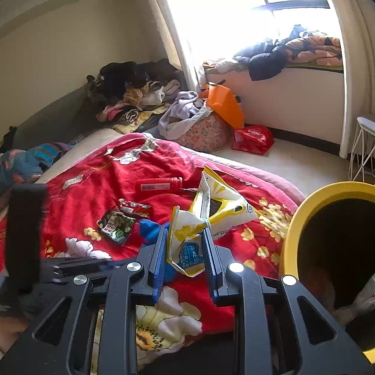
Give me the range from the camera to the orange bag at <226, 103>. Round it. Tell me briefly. 1.35 m or so.
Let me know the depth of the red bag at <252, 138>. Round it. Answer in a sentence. The red bag at <252, 138> sits about 1.34 m away.
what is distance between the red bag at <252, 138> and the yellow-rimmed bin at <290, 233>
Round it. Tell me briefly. Around 1.31 m.
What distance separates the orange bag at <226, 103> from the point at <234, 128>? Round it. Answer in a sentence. The distance is about 0.24 m.
